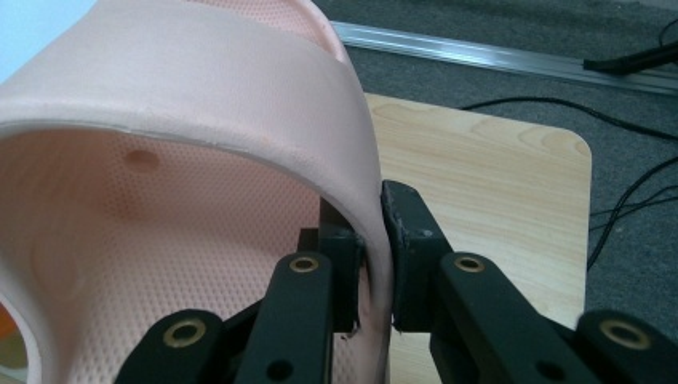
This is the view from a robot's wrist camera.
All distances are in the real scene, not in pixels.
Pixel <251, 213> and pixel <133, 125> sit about ten centimetres from each other.
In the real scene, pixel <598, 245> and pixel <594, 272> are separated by seven centimetres, point to point.
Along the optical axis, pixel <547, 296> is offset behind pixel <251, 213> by ten centimetres.
